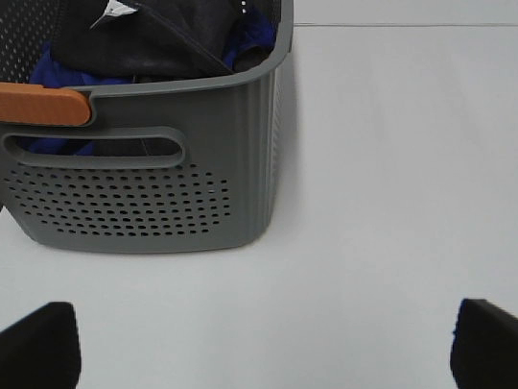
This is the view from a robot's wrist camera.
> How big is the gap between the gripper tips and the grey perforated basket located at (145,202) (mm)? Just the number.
268
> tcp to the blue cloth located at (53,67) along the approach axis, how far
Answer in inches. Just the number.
15.2
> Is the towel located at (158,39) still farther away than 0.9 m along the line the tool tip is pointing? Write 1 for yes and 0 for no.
0
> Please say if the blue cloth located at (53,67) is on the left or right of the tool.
left
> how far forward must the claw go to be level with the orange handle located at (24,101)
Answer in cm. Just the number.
18.6
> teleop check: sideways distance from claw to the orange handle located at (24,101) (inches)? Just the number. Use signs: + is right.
-5.5
